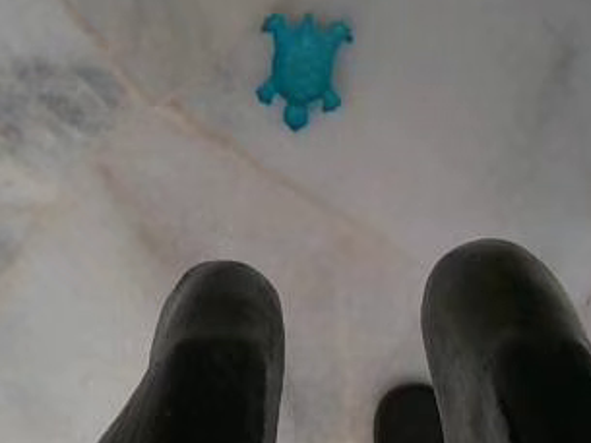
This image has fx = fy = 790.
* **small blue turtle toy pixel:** (x=303, y=66)
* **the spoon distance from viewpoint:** Spoon not found.
